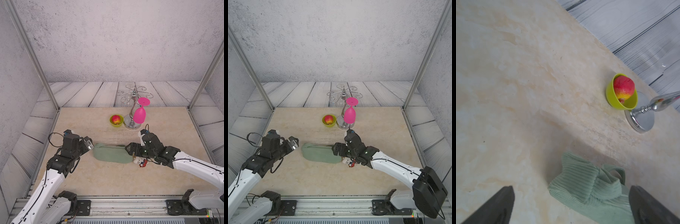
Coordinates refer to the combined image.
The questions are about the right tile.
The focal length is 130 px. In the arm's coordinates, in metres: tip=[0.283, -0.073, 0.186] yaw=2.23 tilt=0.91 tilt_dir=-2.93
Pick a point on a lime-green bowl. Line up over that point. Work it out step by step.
Lime-green bowl: pixel (610, 95)
Spot straight below the gripper: (522, 173)
Gap right in the picture ≈ 0.225 m
Gap up in the picture ≈ 0.195 m
Picture right, in the arm's axes = (cos(yaw), sin(yaw)) = (cos(2.23), sin(2.23)) = (-0.612, 0.790)
Picture up, in the arm's axes = (-sin(yaw), cos(yaw)) = (-0.790, -0.612)
Move = gap right × picture right + gap up × picture up = 0.225 × (-0.612, 0.790) + 0.195 × (-0.790, -0.612) = (-0.292, 0.058) m
New position = tip + move = (0.283, -0.073) + (-0.292, 0.058) = (-0.009, -0.015) m
Distance to move = √((-0.292)² + 0.058²) = 0.298 m
Lined up before moving (within 0.02 m)? 0.298 ≥ 0.02, so no
